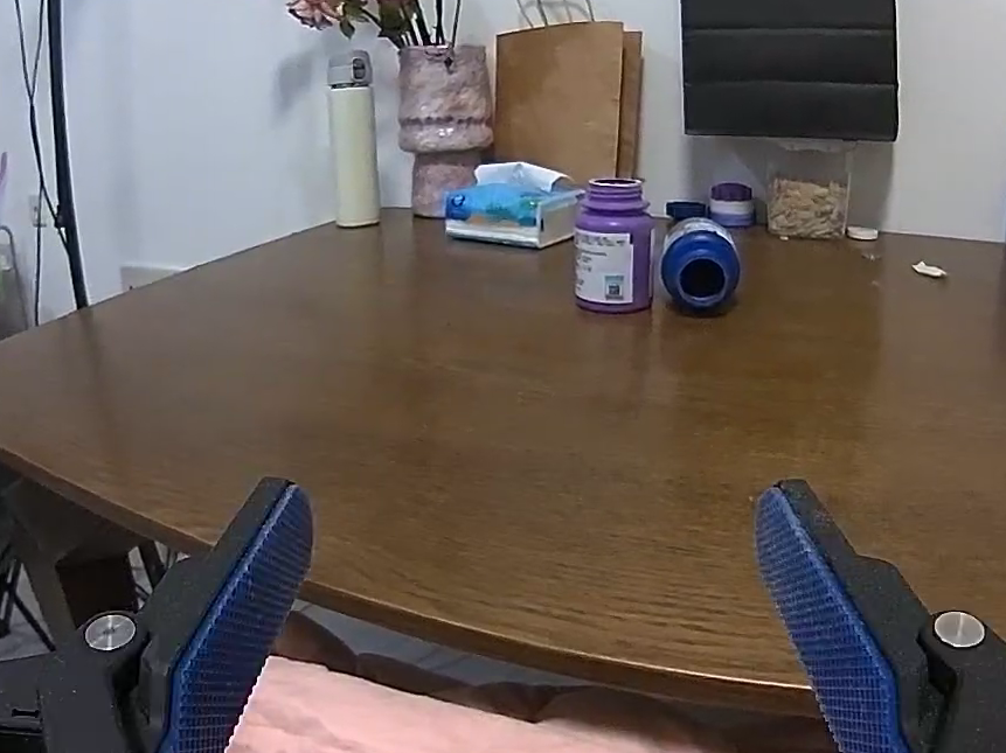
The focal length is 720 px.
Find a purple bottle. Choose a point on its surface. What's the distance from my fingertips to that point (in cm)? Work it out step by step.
Where the fingertips would meet: pixel (540, 488), depth ≈ 12.9 cm
Purple bottle: pixel (612, 218), depth ≈ 54.4 cm
Forward = object depth − fingertip depth = 54.4 − 12.9 = 41.5 cm
Right of the fingertips ≈ 5.9 cm
Down from the fingertips ≈ -9.1 cm
Distance = √(forward² + right² + down²) = √(41.5² + 5.9² + (-9.1)²) = 42.9 cm
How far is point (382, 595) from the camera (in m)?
0.244
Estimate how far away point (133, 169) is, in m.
1.349
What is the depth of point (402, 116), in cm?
95.7
